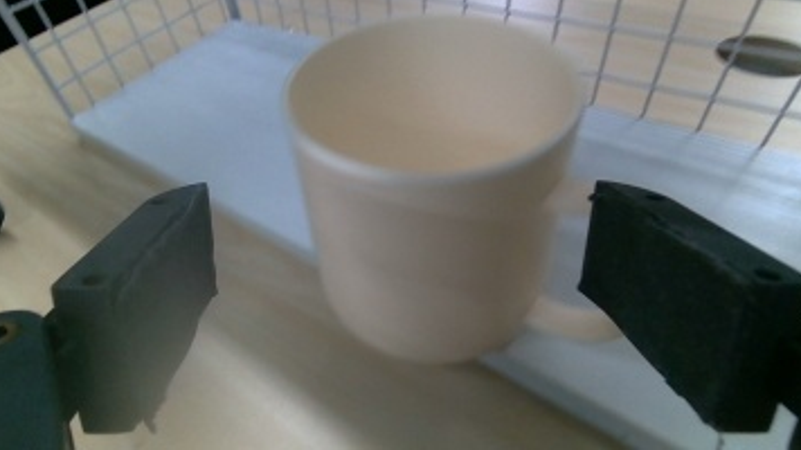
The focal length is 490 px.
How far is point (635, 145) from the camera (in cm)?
23.5
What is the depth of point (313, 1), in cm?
44.0
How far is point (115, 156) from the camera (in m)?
0.31
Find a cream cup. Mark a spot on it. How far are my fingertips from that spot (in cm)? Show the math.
Where the fingertips would meet: at (393, 217), depth ≈ 11.2 cm
Cream cup: at (435, 190), depth ≈ 11.4 cm
Ahead = object depth − fingertip depth = 11.4 − 11.2 = 0.2 cm
Right of the fingertips ≈ 1.0 cm
Down from the fingertips ≈ -0.6 cm
Total distance = √(ahead² + right² + down²) = √(0.2² + 1.0² + (-0.6)²) = 1.2 cm
